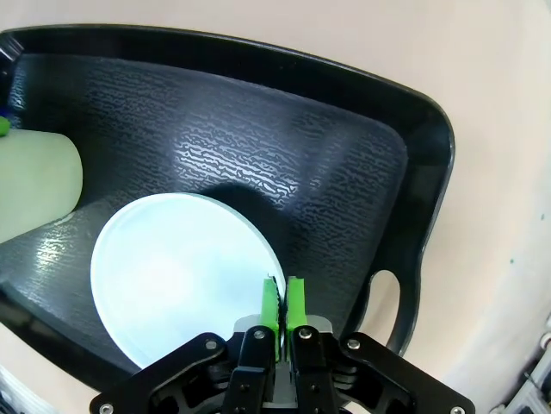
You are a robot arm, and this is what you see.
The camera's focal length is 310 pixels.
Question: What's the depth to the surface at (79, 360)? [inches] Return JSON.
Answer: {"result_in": 8.8}

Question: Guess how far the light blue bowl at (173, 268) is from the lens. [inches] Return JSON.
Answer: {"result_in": 7.0}

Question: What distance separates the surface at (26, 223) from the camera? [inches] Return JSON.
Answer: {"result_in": 5.8}

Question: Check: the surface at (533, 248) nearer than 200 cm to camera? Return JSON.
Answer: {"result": true}

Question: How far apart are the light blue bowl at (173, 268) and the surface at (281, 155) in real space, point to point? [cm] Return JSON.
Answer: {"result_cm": 9.4}

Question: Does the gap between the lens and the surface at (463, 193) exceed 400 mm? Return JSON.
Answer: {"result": false}

